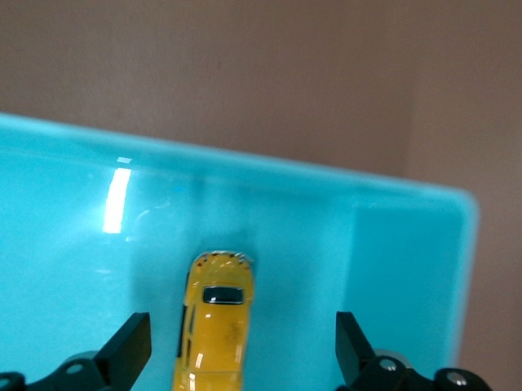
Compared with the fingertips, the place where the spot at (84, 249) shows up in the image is higher.
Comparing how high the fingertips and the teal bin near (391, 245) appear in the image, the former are lower.
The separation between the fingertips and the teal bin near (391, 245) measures 0.12 m.
